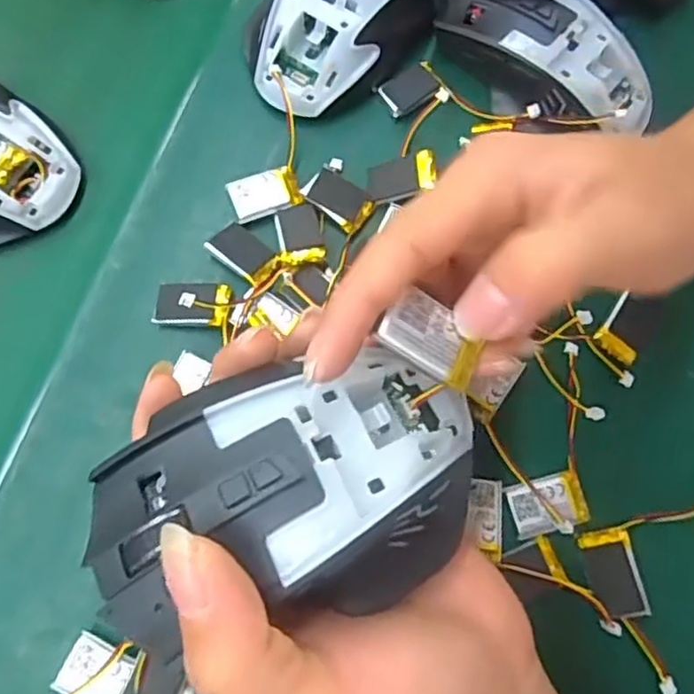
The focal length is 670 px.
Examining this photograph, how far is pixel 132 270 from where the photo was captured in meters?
0.304

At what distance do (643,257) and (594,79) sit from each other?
6.13 inches

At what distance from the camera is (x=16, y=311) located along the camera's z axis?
0.313m

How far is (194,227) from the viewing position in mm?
311

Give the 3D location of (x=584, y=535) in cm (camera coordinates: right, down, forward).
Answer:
(9.6, 7.3, 29.0)

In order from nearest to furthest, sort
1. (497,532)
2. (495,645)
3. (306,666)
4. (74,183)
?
(306,666), (495,645), (497,532), (74,183)

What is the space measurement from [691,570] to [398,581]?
0.156 metres

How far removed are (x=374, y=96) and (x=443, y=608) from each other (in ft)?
0.759

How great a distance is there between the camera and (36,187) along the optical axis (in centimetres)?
30.7

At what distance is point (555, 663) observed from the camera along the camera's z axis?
0.285 meters

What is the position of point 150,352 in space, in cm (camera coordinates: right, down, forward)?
(-8.6, 0.0, 29.9)

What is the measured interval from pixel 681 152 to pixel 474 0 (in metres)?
0.154

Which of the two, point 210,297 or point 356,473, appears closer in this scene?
point 356,473

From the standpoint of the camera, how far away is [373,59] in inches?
12.03

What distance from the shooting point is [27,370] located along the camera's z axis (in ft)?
1.013

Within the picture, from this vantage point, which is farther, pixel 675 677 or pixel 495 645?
pixel 675 677

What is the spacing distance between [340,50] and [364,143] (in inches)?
1.78

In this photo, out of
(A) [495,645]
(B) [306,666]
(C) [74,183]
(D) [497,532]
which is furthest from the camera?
(C) [74,183]

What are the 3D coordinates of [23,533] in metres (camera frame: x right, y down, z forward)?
(-0.131, 0.072, 0.288)

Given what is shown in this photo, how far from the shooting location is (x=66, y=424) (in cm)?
29.4

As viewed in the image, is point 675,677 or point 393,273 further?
point 675,677

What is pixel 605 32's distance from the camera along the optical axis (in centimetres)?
30.0

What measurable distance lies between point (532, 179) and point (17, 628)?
10.11 inches
